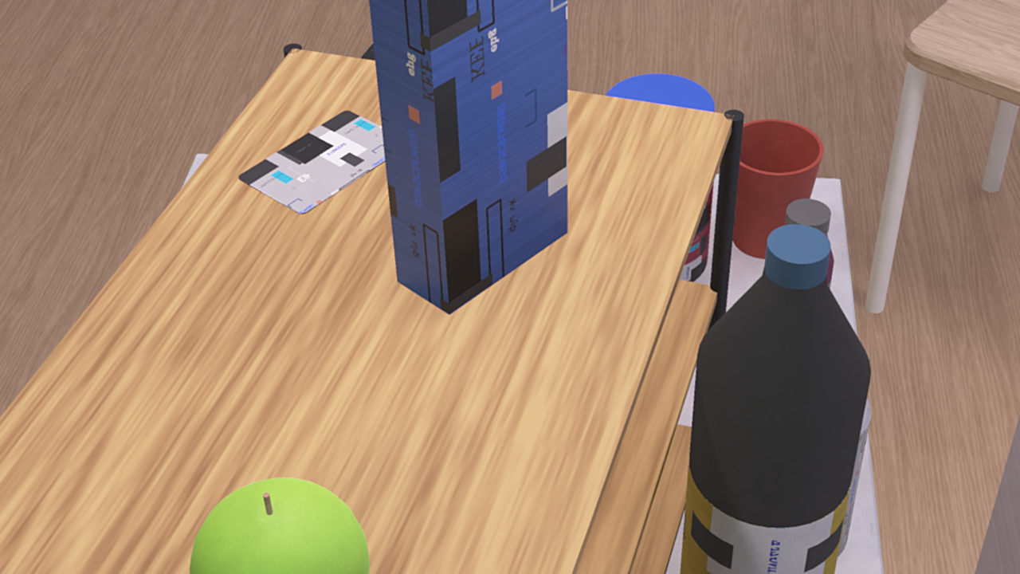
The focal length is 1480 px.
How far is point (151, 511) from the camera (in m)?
0.642
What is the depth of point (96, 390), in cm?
69.9
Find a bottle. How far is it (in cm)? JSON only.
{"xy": [775, 421], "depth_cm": 72.4}
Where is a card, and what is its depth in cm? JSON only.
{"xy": [319, 163], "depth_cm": 83.2}
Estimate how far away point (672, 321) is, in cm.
92.0
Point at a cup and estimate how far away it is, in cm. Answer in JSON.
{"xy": [770, 188], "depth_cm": 112.3}
